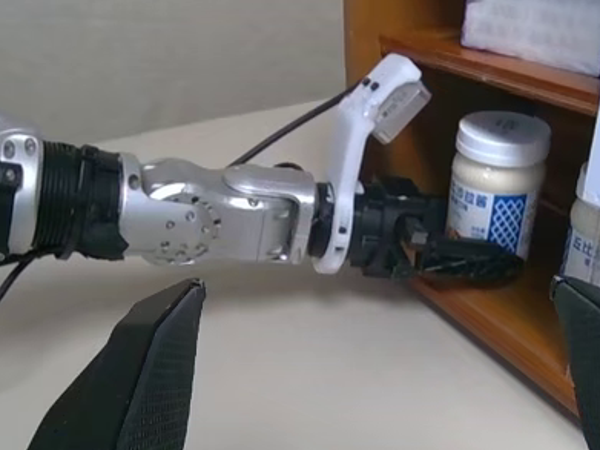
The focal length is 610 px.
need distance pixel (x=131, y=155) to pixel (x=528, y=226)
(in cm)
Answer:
about 23.4 centimetres
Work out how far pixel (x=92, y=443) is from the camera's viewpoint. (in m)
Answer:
about 0.067 metres
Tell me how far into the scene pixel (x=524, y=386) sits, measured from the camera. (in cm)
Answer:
about 33.0 centimetres
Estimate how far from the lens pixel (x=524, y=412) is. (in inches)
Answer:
about 12.4 inches
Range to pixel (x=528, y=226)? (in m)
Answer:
about 0.363 metres
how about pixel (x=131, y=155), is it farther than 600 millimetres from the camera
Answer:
no
